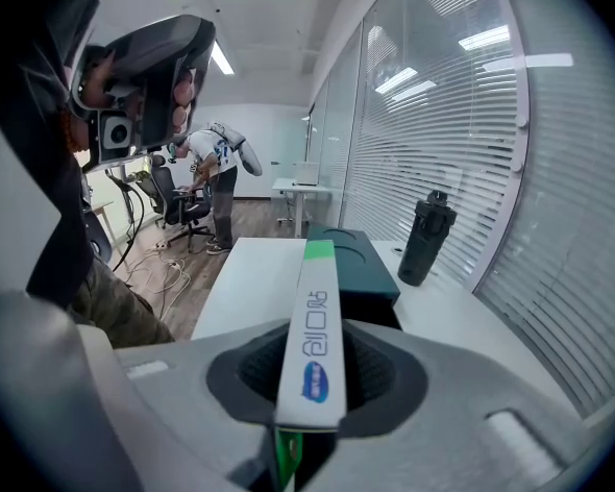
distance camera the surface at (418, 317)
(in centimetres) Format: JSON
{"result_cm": 23.7}
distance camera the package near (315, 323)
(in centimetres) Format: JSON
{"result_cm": 7.6}
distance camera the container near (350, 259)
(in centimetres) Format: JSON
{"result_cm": 27.8}
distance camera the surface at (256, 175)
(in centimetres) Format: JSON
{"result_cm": 163.7}
